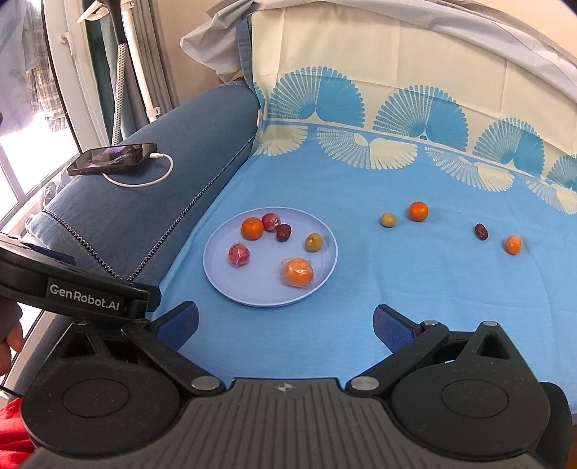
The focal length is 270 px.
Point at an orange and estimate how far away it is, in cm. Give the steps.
Location: (253, 227)
Opposite edges: (252, 217), (252, 240)
Apparent size = 240 - 217 = 23 px
Physical size ~ 3.7 cm
Distance = focal length * physical size / apparent size = 270 * 3.7 / 23 = 43.4 cm
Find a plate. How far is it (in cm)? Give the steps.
Location: (255, 284)
Opposite edges: (203, 257), (337, 257)
Apparent size = 337 - 203 = 134 px
Physical size ~ 20.1 cm
Distance = focal length * physical size / apparent size = 270 * 20.1 / 134 = 40.5 cm
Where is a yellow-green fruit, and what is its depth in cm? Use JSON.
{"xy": [387, 220], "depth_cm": 45.6}
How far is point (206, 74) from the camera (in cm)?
89.5
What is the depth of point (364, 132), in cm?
68.0
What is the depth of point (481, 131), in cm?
56.5
